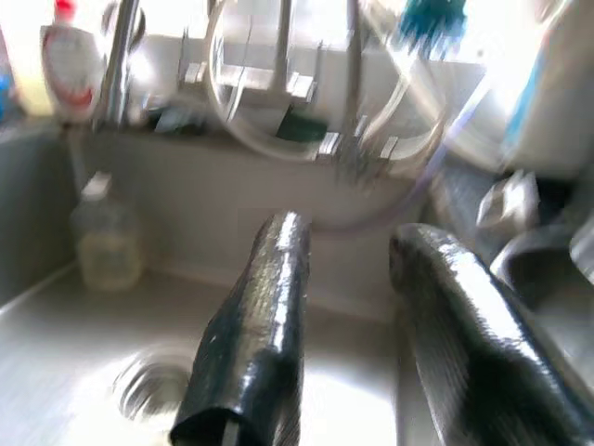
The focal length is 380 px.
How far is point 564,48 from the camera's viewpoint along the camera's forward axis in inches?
12.27

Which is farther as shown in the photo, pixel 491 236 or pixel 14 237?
pixel 14 237

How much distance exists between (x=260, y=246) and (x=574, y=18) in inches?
14.34

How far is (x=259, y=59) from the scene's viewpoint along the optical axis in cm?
49.6

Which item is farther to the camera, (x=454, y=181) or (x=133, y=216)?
(x=133, y=216)

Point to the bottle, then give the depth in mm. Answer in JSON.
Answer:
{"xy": [105, 242], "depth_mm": 532}

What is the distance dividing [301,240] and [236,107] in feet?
1.379

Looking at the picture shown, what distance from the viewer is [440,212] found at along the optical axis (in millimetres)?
350

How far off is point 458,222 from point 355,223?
20.6 cm

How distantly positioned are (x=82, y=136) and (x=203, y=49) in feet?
0.785

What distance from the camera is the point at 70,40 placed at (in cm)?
51.2

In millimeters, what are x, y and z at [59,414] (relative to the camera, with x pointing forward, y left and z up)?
(383, 246, -208)

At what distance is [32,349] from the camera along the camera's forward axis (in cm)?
45.5

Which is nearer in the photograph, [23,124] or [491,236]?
[491,236]

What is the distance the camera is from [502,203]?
0.294 meters

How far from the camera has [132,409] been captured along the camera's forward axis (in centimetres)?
39.4

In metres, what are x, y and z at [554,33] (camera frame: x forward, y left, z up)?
(0.311, -0.218, 0.152)

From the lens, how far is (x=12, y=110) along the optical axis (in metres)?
0.530
